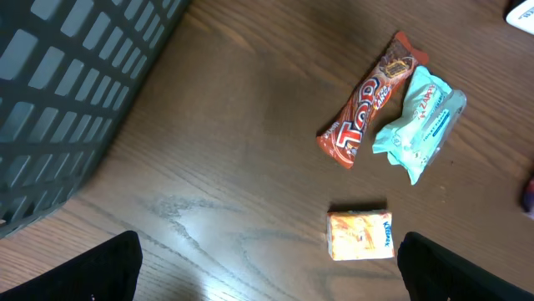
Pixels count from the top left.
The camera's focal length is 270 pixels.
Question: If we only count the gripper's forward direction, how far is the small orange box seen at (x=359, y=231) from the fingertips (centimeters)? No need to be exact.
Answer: 17 centimetres

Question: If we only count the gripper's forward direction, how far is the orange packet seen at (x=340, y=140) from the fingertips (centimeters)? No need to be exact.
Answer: 22 centimetres

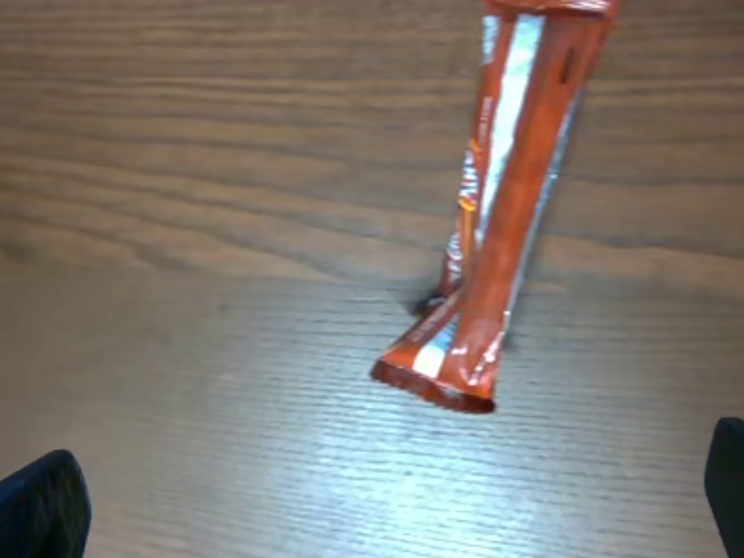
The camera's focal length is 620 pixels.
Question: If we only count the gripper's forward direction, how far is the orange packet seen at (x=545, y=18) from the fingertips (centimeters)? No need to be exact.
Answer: 18 centimetres

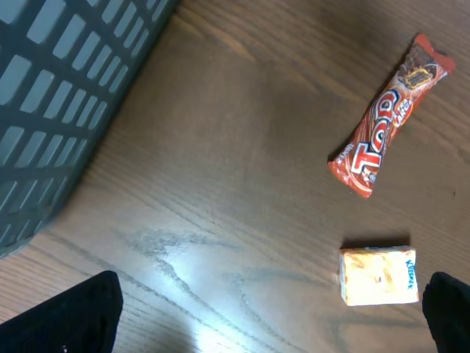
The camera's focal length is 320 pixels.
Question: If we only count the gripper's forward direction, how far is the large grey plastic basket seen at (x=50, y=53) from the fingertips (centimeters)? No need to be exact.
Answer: 12 centimetres

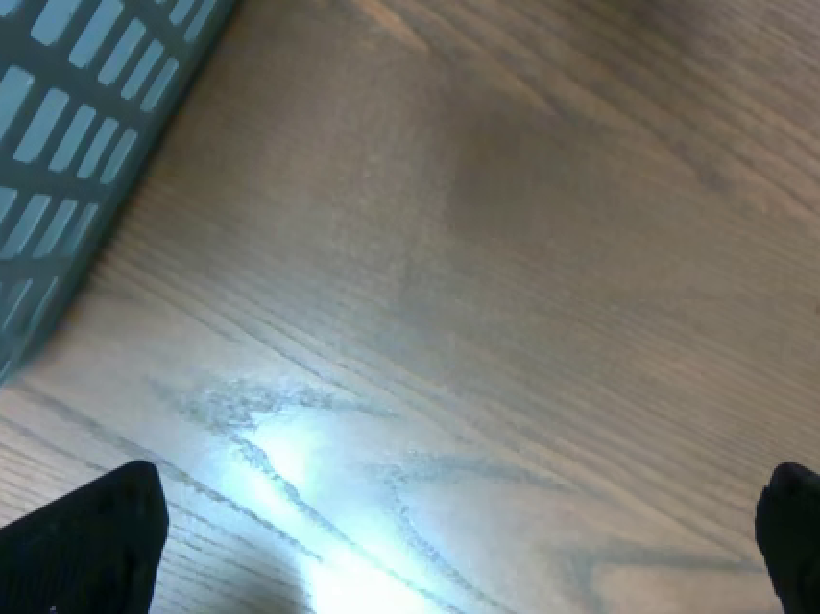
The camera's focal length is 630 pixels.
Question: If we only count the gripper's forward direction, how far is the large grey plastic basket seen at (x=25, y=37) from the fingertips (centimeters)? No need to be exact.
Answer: 12 centimetres

